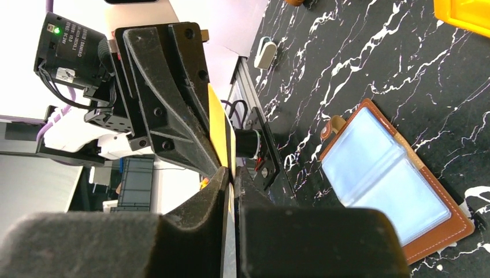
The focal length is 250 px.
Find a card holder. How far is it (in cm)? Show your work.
Location: (382, 179)
Opposite edges: (331, 119), (436, 250)
Apparent span = sqrt((436 - 331)^2 + (250 - 119)^2) = 168 px
Real span ≈ 16.7 cm
Depth = focal length * real span / apparent span = 250 * 16.7 / 168 = 24.9 cm
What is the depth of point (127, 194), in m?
2.51
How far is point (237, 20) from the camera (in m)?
0.65
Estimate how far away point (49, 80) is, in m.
0.24
